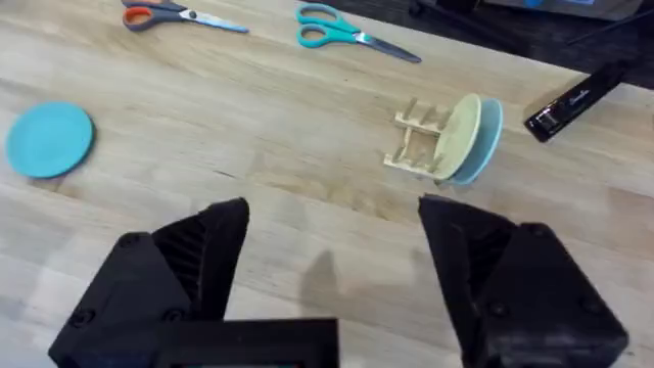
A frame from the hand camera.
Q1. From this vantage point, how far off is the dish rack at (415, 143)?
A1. approx. 539 mm

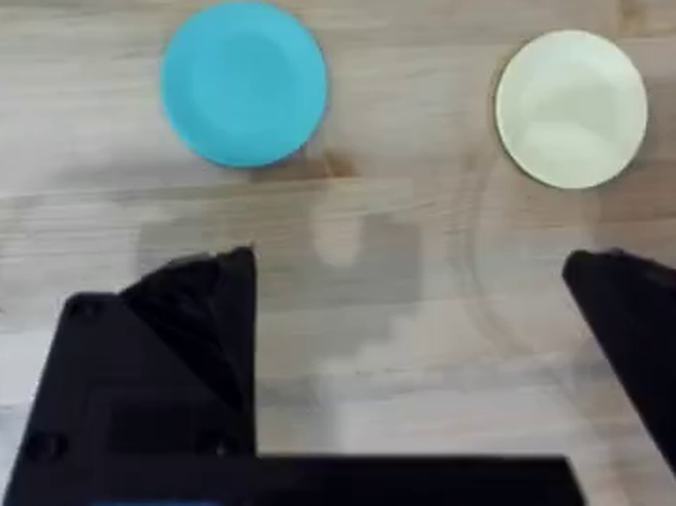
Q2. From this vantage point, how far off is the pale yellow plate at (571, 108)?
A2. approx. 500 mm

